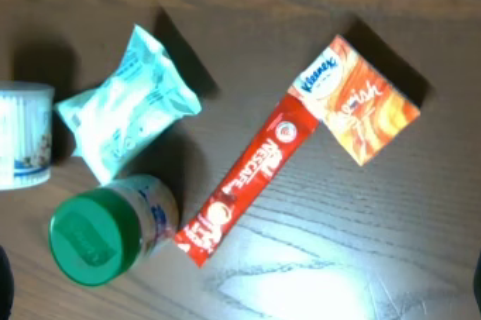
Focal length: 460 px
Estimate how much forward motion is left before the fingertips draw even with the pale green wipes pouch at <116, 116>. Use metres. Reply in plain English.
Approx. 0.260 metres.
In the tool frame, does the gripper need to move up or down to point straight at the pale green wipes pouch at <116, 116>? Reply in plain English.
Shift down.
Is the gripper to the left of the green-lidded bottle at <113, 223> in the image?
nope
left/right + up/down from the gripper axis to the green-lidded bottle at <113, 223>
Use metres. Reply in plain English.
Shift 0.084 metres to the left and 0.124 metres down.
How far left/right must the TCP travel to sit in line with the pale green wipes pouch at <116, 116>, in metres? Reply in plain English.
Approximately 0.097 metres to the left.
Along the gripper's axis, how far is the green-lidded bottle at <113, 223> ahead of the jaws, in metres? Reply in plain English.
I'd say 0.179 metres.
